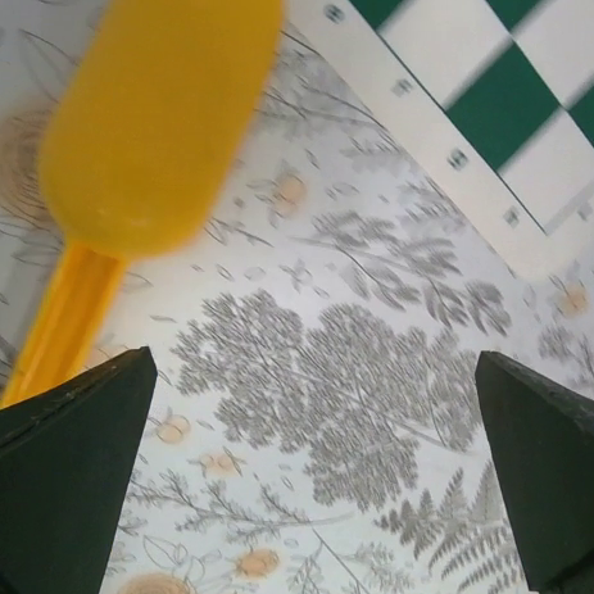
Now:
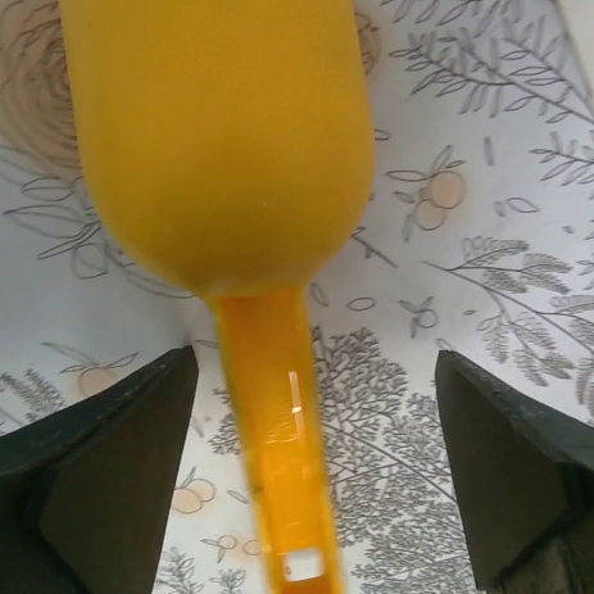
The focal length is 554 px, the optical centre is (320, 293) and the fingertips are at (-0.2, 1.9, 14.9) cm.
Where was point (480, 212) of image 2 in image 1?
[318, 198]
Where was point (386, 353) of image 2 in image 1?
[280, 303]
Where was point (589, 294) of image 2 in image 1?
[413, 239]
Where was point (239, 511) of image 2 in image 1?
[209, 436]
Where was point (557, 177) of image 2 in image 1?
[365, 166]
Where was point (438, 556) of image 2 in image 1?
[363, 448]
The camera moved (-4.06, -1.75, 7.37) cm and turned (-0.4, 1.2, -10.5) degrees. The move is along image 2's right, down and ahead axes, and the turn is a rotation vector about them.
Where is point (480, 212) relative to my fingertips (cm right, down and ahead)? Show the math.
Match in image 1: (318, 198)
Lens distortion: small
With the camera's turn undone = (318, 198) rotated by (0.4, -1.2, 10.5) degrees = (324, 194)
Parallax in x = 324 − 480 = -156 px
Pixels from centre = 324 − 320 = 4 px
Depth = (focal length × move right − pixels from centre × move ahead) ÷ parallax = (554 × (-4.06) − 4 × 7.37) ÷ (-156) = (-2249.24 − 29.48) ÷ (-156) = -2278.72 ÷ (-156) = 14.6 cm
Right of the camera = (x − centre x) × depth ÷ focal length = (480 − 320) × 14.6 ÷ 554 = 4.2 cm
Down from the camera = (y − centre y) × depth ÷ focal length = (212 − 293) × 14.6 ÷ 554 = -2.1 cm
Offset = (right, down, depth) − fingertips = (4.2, -2.1, 14.6) − (-0.2, 1.9, 14.9) = (4.4, -4.0, -0.3) cm
Is that point where the fingertips would close? no
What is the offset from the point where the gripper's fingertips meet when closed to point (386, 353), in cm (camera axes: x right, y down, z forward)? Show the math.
Match in image 1: (280, 303)
Lens distortion: small
With the camera's turn undone = (280, 303) rotated by (0.4, -1.2, 10.5) degrees = (268, 291)
Parallax in x = 268 − 386 = -118 px
Pixels from centre = 268 − 320 = -52 px
Depth = (focal length × move right − pixels from centre × move ahead) ÷ parallax = (554 × (-4.06) − (-52) × 7.37) ÷ (-118) = (-2249.24 − (-383.24)) ÷ (-118) = -1866 ÷ (-118) = 15.8 cm
Right of the camera = (x − centre x) × depth ÷ focal length = (386 − 320) × 15.8 ÷ 554 = 1.9 cm
Down from the camera = (y − centre y) × depth ÷ focal length = (353 − 293) × 15.8 ÷ 554 = 1.7 cm
Offset = (right, down, depth) − fingertips = (1.9, 1.7, 15.8) − (-0.2, 1.9, 14.9) = (2.1, -0.2, 0.9) cm
Is that point where the fingertips would close? maybe
